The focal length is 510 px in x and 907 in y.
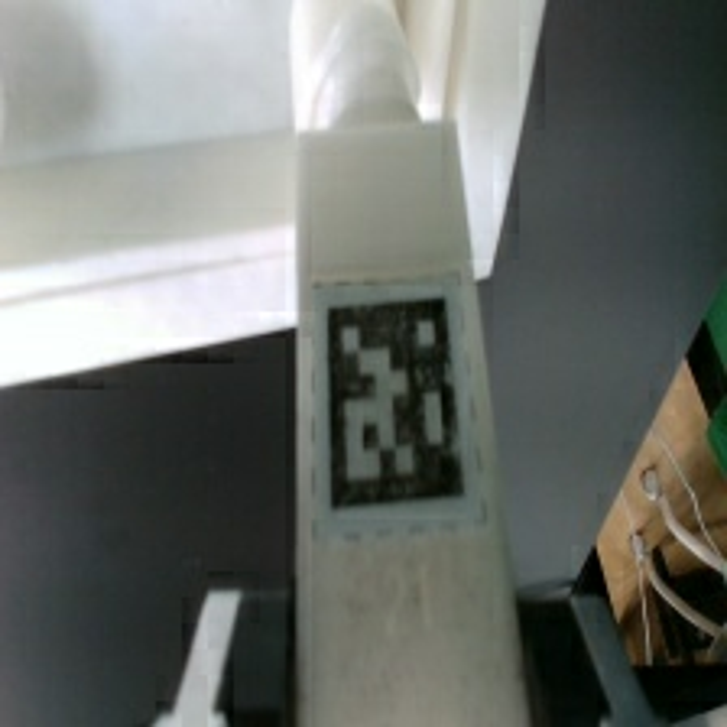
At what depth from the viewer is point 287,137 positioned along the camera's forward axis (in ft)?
0.568

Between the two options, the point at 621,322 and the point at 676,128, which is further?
the point at 621,322

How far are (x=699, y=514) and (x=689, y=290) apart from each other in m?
2.033

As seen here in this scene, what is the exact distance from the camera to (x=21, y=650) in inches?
12.00

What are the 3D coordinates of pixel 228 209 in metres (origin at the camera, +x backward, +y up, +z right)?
(-0.164, 0.027, -0.045)

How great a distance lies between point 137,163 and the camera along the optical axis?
16.7 cm

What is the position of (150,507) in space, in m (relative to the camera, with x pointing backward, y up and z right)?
(-0.262, -0.043, -0.111)

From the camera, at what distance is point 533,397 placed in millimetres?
280

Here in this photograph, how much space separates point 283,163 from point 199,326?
4.1cm

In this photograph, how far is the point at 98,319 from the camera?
0.160 meters

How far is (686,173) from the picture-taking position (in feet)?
0.729

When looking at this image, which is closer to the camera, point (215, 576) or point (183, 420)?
point (183, 420)

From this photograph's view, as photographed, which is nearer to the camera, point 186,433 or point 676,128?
point 676,128

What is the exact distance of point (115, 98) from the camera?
0.521 ft

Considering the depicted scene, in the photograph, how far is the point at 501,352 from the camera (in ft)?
0.839

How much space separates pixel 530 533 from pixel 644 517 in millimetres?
1811

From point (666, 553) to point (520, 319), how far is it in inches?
86.09

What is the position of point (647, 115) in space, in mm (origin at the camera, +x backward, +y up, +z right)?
(-203, 54, 110)

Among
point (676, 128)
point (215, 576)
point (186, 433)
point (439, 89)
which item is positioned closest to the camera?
point (439, 89)

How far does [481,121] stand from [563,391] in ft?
0.515

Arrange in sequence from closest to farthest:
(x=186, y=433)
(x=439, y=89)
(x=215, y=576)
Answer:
(x=439, y=89) → (x=186, y=433) → (x=215, y=576)

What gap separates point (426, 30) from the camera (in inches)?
5.81

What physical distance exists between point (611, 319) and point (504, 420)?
61 millimetres
